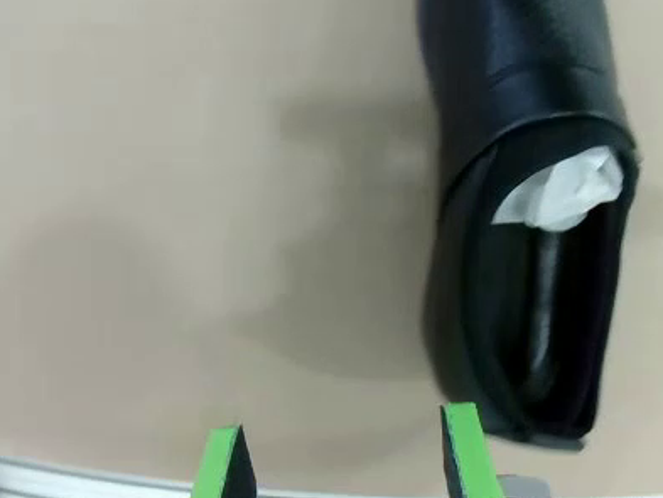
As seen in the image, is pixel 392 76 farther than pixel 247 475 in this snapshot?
Yes

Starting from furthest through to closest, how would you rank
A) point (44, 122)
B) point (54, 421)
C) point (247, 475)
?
point (54, 421), point (44, 122), point (247, 475)

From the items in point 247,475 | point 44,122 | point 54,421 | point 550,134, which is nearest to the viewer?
point 247,475

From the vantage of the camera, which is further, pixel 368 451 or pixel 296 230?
pixel 368 451

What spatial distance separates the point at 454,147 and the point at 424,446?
6.49 inches

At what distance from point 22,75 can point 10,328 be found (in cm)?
12.5

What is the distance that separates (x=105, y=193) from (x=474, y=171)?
0.168 metres

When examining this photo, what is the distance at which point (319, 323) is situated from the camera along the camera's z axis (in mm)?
291

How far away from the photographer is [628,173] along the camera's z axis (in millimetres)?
198

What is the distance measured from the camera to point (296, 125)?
10.80 inches

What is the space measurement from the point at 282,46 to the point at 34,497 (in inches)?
16.23

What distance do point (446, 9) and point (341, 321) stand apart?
0.495 ft

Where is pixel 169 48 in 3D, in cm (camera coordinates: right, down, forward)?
(-7.4, -9.2, 26.4)

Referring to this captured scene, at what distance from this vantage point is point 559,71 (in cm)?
19.9

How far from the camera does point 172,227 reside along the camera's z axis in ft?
0.912

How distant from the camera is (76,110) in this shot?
265 millimetres

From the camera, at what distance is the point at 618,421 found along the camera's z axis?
317 millimetres

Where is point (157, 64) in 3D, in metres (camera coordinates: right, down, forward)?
(-0.079, -0.084, 0.264)

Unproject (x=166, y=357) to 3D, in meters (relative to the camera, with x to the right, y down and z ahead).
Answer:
(-0.081, 0.052, 0.288)

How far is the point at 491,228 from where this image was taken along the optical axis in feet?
0.683

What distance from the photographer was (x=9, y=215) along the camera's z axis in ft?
0.886

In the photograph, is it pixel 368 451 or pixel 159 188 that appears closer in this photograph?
pixel 159 188

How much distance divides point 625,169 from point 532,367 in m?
0.081
